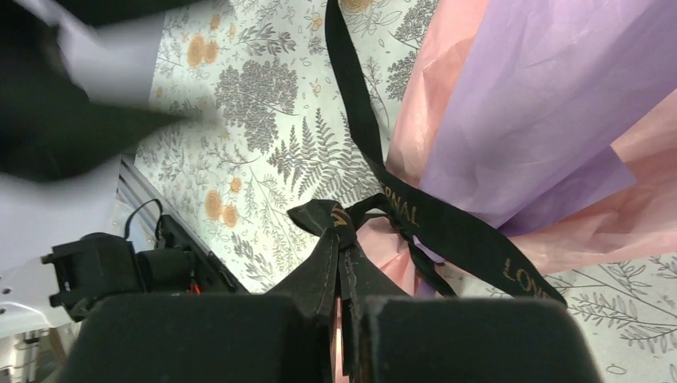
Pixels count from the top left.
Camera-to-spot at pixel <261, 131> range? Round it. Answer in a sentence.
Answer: That's 39 cm.
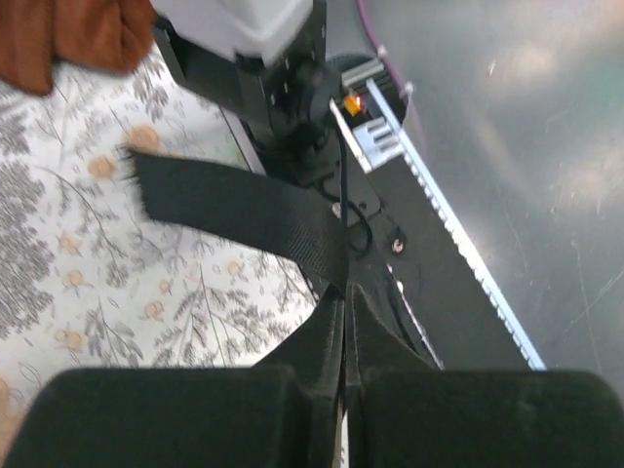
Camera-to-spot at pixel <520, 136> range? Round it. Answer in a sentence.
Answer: That's 34 cm.
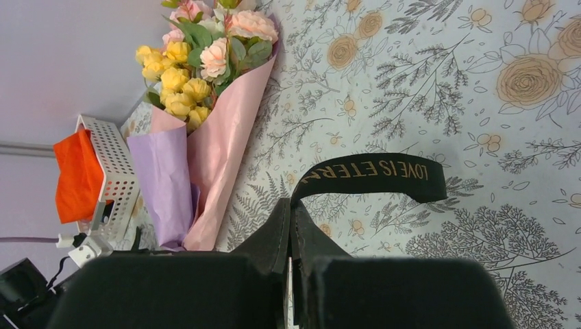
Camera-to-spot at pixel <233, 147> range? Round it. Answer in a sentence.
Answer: That's 38 cm.
